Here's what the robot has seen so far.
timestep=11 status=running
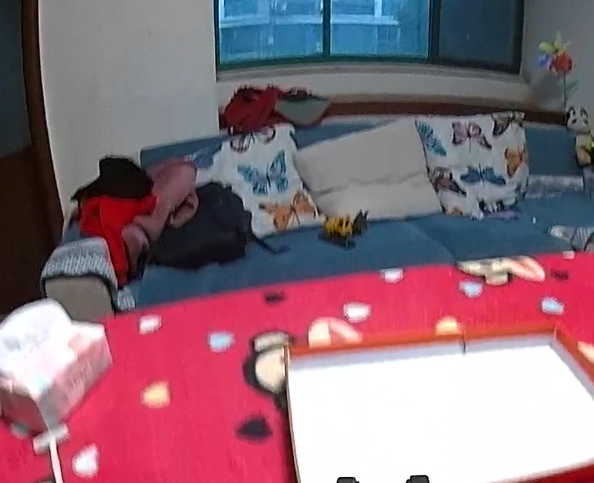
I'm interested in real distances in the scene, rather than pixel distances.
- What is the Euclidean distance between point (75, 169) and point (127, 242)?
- 2.6 ft
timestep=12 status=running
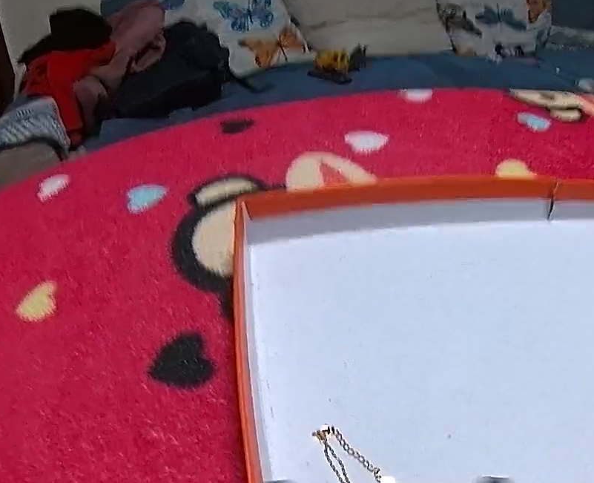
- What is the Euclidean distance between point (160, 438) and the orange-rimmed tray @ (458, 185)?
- 0.6 ft
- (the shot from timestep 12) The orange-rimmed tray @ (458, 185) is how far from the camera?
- 0.8 ft
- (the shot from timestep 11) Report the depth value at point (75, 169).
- 6.3 ft
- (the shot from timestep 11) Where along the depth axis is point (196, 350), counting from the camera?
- 1.6 ft
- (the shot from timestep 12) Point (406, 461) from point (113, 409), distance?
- 0.4 ft
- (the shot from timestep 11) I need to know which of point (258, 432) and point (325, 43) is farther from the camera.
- point (325, 43)
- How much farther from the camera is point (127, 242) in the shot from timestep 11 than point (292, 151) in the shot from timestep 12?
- 3.5 ft
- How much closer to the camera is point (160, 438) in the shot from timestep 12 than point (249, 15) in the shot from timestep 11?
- 7.8 ft
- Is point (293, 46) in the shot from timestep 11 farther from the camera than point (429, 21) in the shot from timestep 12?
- yep
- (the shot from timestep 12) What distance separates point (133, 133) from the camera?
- 3.8 ft
